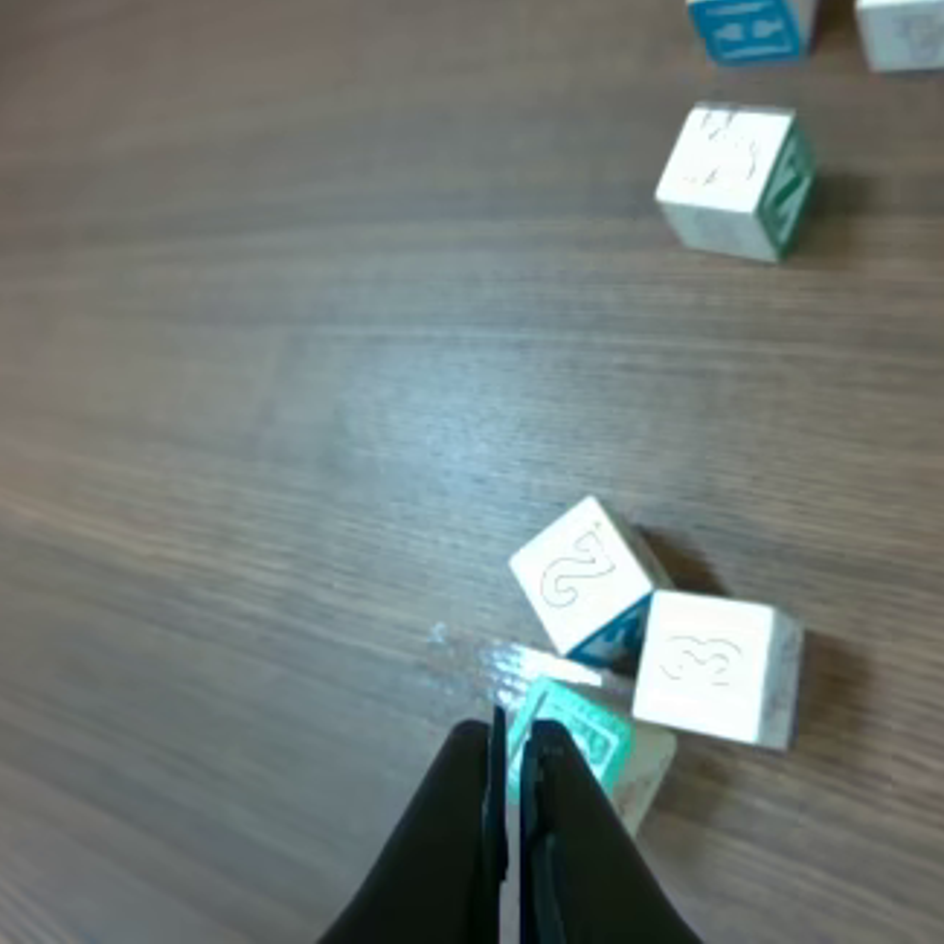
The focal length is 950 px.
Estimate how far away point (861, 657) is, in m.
0.224
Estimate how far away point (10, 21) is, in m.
0.582
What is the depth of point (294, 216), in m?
0.383
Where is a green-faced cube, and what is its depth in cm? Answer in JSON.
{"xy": [742, 164], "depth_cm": 25.1}
